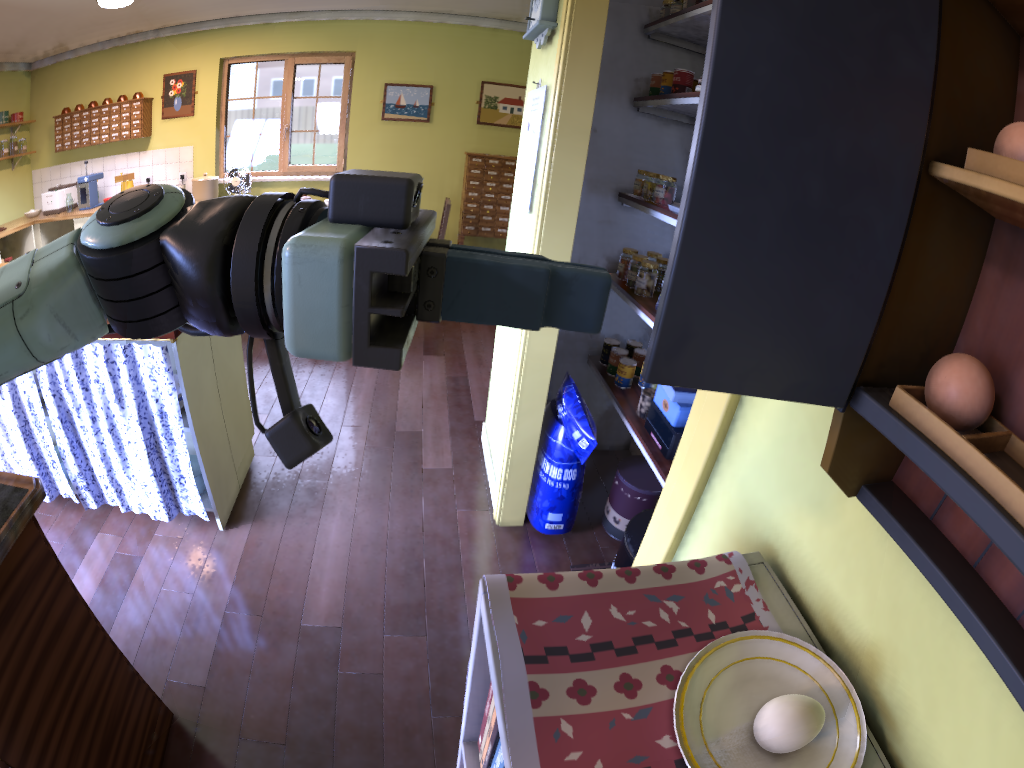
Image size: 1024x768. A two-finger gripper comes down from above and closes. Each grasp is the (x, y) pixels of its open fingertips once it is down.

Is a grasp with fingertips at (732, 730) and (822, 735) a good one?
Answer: Yes

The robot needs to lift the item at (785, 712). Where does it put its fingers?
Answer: [[768, 697], [795, 767]]

